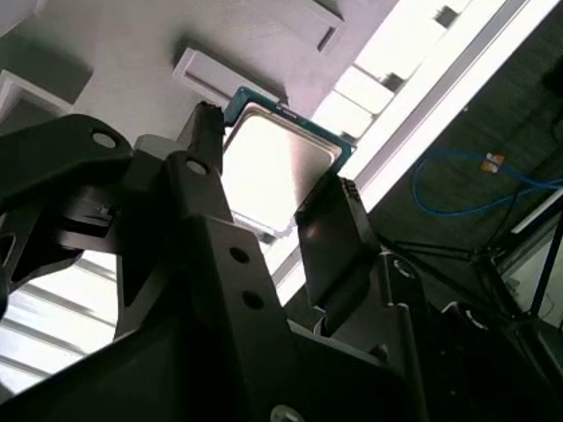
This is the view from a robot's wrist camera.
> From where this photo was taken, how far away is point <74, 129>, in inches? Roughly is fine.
4
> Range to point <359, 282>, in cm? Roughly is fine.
12
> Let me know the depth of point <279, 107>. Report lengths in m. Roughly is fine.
0.15
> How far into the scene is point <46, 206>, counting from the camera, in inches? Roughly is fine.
4
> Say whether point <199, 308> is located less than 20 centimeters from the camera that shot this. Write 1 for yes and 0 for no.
1
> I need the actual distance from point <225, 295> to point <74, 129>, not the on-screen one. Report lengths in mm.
52
